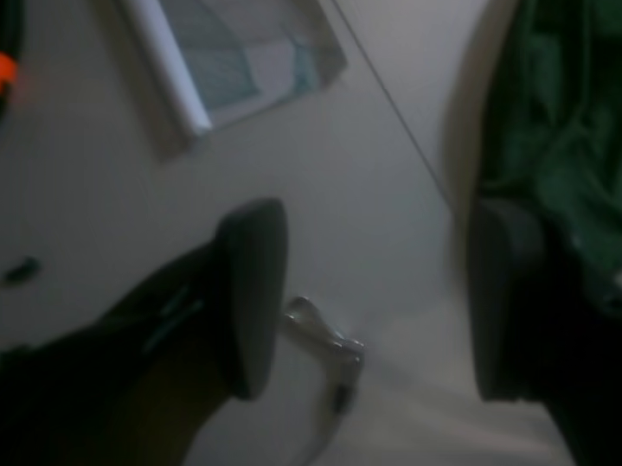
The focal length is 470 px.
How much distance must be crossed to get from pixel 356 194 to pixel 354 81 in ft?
0.230

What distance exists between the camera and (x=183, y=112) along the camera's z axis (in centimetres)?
28.4

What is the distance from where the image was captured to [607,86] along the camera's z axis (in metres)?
0.277

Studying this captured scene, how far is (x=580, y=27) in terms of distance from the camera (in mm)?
281

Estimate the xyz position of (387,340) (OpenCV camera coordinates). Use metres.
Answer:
(0.044, 0.061, 0.262)

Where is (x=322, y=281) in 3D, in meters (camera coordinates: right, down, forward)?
(0.007, 0.028, 0.270)

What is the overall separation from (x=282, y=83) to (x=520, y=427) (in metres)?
0.246

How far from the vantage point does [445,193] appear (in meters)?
0.276

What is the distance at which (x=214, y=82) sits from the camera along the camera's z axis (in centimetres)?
29.3

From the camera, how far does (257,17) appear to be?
299 mm

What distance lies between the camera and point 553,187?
270mm

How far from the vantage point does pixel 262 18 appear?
29.9 cm

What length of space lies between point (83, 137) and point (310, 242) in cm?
13.9

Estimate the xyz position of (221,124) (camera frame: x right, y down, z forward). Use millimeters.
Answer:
(-50, -63, 289)

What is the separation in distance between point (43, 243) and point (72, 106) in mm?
79

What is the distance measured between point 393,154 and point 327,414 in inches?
6.09

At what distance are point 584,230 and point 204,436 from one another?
0.248m

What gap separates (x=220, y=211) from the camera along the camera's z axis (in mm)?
280
